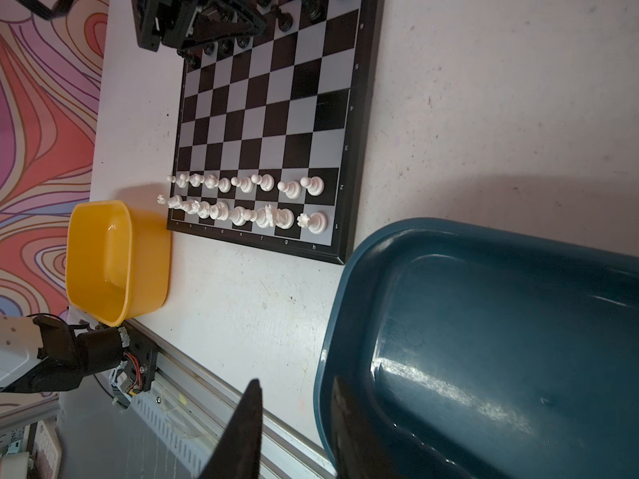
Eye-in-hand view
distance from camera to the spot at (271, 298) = 29.0 cm
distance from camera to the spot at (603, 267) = 13.0 cm
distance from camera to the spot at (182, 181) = 34.4 cm
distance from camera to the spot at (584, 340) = 17.2 cm
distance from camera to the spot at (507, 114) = 19.7 cm
